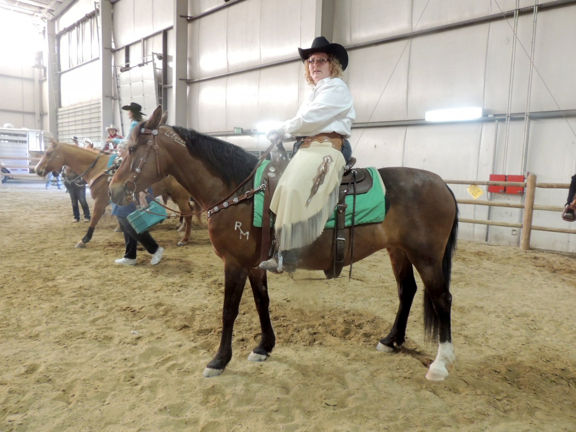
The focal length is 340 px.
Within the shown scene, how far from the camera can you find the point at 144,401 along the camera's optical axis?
199cm

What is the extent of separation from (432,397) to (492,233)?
229 inches

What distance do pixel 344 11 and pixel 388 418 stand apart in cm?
913

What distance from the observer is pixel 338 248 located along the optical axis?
88.5 inches

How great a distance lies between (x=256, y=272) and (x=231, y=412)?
2.99 feet

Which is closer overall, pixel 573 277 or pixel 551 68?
pixel 573 277

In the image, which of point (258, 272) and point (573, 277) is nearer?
point (258, 272)

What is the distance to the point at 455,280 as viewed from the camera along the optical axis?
445 cm

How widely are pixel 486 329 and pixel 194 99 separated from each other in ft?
39.6

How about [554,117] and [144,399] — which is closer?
[144,399]

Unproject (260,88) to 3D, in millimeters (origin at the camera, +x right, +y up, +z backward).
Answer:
(-828, 3907, -10453)

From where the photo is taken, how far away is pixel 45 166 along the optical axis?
672 cm

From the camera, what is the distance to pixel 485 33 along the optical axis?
6.61 metres

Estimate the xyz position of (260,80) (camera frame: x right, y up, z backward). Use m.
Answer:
(-0.84, 4.12, -10.44)

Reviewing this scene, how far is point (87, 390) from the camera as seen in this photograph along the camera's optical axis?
6.78 ft

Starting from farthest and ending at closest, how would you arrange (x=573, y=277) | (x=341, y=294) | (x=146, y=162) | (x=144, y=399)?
(x=573, y=277) > (x=341, y=294) > (x=146, y=162) > (x=144, y=399)

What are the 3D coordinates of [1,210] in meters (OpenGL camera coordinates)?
(-7.46, 0.13, -8.90)

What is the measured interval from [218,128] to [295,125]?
10472 millimetres

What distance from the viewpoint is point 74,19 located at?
17250mm

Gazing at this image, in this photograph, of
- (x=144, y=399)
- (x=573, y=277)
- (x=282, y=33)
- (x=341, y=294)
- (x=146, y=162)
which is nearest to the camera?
(x=144, y=399)

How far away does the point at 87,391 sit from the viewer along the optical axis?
81.2 inches

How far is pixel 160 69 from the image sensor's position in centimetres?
1302

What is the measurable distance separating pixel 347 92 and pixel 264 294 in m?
1.54
